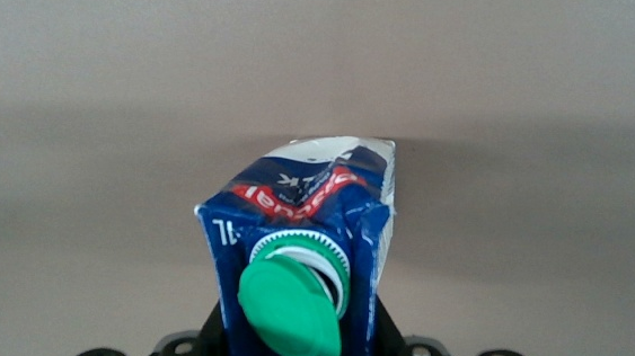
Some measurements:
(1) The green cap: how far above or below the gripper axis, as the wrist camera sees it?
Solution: 2.6cm up
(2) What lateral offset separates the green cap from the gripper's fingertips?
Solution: 0.3cm left
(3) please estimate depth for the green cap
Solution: 11.4cm
